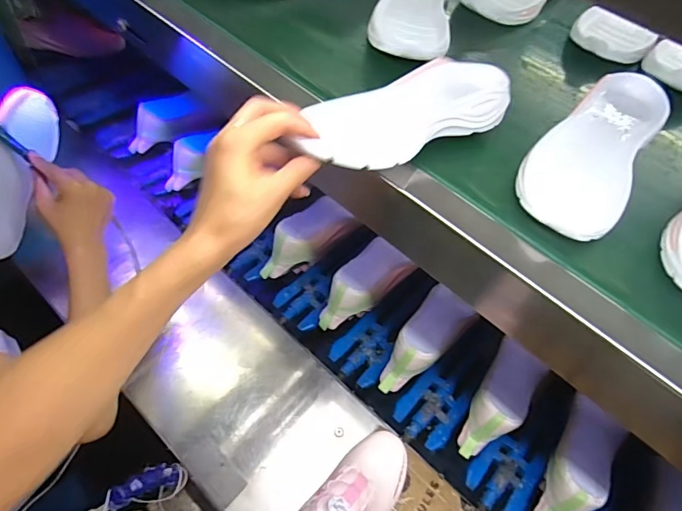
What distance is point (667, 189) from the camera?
1.499 ft

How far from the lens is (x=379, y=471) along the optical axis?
581mm

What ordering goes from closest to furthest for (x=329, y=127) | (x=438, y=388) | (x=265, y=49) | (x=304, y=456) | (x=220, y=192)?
(x=220, y=192) → (x=329, y=127) → (x=265, y=49) → (x=438, y=388) → (x=304, y=456)

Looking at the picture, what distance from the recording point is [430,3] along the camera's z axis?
0.57 m

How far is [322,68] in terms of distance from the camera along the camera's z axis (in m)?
0.52

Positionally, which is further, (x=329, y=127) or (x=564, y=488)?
(x=564, y=488)

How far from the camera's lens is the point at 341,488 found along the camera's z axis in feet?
1.76

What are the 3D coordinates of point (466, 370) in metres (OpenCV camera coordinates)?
(0.216, 0.198, 0.766)

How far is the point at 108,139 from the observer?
939 millimetres

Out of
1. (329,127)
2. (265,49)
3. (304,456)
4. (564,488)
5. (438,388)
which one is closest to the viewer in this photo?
(329,127)

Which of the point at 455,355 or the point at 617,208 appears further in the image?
the point at 455,355

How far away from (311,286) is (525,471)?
45.4 centimetres

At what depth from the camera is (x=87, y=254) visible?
57.2cm

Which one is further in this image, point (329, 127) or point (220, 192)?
point (329, 127)

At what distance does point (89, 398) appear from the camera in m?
0.29

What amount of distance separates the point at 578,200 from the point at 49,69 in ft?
3.90

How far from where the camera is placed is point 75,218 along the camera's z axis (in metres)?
0.56

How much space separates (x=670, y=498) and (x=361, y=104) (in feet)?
2.12

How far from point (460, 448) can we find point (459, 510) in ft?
0.26

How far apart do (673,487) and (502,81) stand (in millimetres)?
578

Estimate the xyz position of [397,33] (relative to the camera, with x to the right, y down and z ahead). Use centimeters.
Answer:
(6.7, -26.4, 52.9)

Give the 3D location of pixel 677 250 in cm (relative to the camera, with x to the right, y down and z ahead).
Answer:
(29.1, -0.4, 38.5)

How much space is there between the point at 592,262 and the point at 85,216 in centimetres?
57.5
